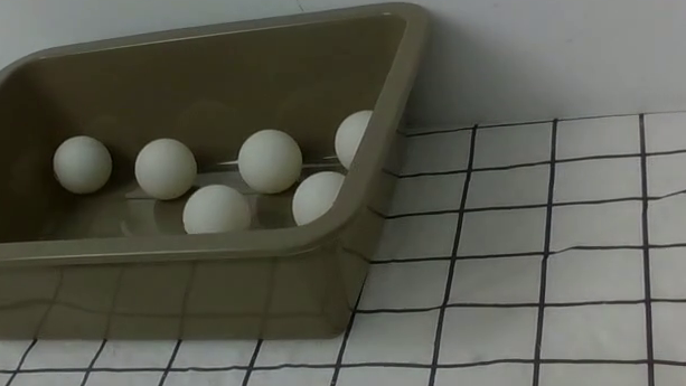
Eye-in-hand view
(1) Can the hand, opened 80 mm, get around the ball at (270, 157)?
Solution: yes
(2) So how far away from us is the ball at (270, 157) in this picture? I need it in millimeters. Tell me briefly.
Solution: Measured from the camera, the ball at (270, 157) is 613 mm away.
